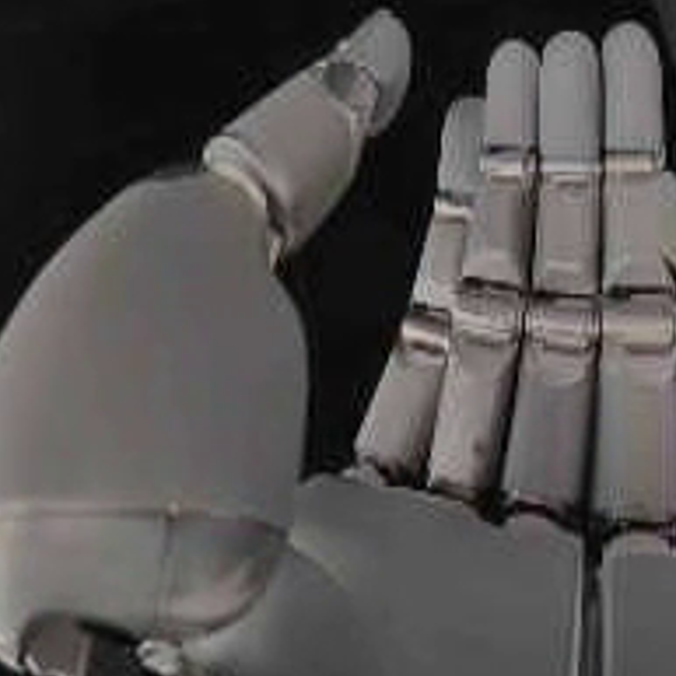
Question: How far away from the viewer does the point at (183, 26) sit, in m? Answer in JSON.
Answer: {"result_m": 0.676}

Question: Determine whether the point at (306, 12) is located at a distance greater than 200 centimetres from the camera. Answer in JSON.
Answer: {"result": false}

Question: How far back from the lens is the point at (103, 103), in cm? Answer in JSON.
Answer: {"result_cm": 69.7}

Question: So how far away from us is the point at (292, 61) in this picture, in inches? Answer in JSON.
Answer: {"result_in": 25.1}

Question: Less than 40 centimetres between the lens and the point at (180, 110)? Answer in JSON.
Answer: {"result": false}

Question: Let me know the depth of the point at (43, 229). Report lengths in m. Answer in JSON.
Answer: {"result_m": 0.711}

